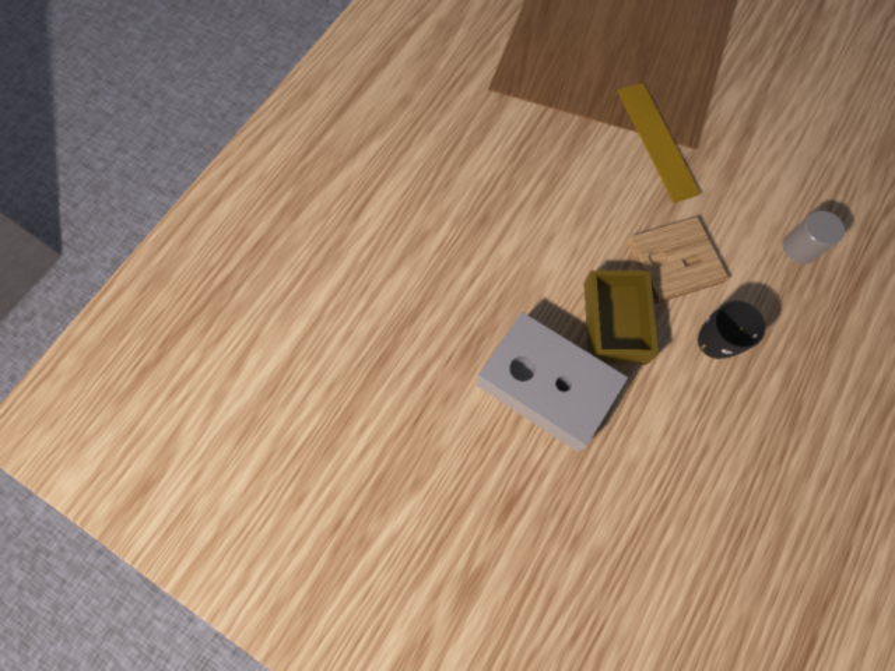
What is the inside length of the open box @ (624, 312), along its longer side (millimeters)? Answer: 74
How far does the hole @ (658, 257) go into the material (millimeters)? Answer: 4
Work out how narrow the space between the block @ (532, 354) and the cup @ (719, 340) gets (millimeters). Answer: 86
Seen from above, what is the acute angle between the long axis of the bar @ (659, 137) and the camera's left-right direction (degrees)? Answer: 73
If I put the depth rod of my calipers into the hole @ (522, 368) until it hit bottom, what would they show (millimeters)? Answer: 21
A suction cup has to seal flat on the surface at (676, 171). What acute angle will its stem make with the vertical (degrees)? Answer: 0
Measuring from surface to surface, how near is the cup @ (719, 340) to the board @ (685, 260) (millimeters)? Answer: 34
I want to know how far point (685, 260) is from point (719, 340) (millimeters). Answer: 108
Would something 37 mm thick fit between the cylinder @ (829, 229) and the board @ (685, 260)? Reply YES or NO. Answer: YES
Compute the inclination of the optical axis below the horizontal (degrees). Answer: 72
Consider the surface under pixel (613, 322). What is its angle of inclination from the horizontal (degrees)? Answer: 0
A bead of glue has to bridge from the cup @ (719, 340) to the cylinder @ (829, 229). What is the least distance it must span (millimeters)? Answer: 102
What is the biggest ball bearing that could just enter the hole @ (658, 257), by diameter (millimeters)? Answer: 18
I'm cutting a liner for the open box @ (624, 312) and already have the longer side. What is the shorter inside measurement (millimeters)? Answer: 46
